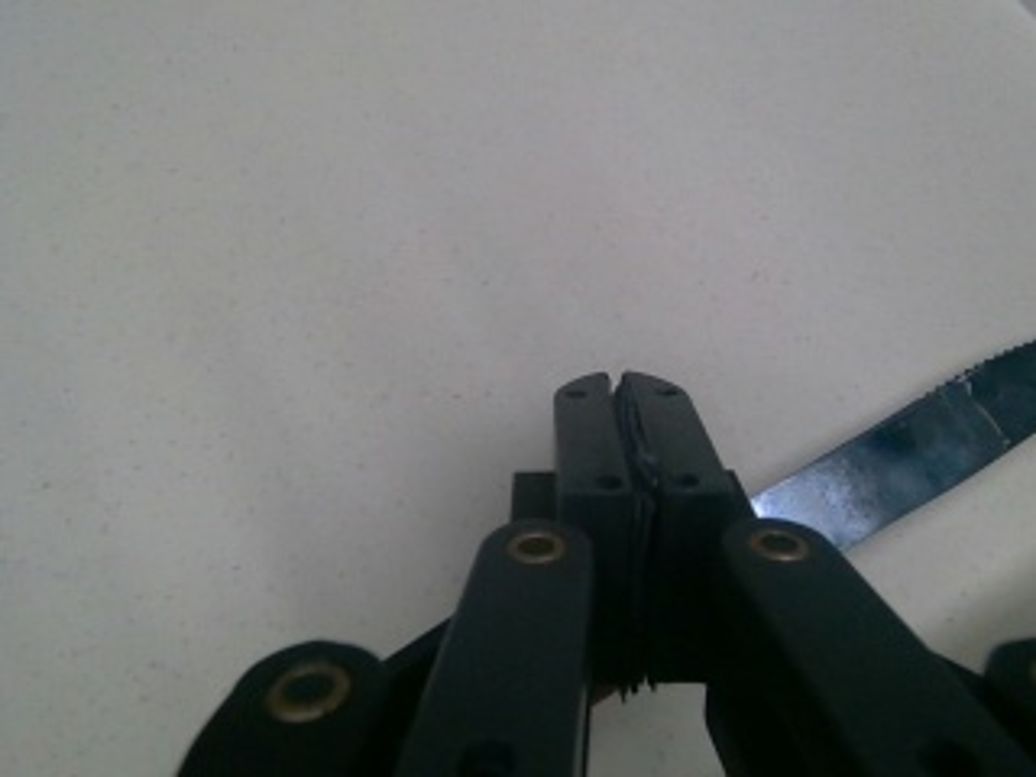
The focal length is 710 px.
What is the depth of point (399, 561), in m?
0.103
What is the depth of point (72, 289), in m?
0.115
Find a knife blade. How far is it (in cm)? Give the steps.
Location: (940, 438)
Opposite edges: (939, 386), (986, 463)
Span in the image = sqrt((986 - 939)**2 + (463 - 386)**2) = 90 px
Real span ~ 1.5 cm
Depth = focal length * real span / span in the image = 710 * 1.5 / 90 = 11.8 cm
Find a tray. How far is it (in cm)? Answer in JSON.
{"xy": [195, 244], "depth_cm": 12.0}
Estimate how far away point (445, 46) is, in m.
0.145
